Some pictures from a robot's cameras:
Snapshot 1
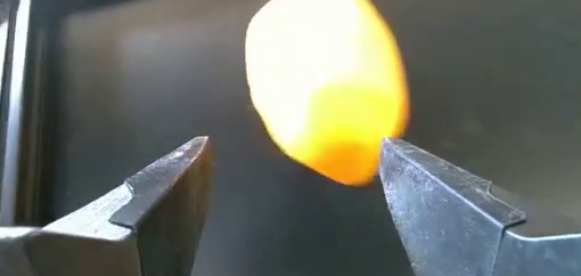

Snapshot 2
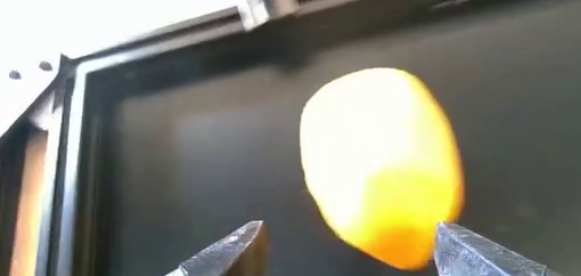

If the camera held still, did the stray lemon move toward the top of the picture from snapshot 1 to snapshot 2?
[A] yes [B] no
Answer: [B]
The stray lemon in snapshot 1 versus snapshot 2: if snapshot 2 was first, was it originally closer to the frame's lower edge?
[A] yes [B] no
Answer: [A]
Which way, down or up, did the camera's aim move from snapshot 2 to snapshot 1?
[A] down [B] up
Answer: [A]
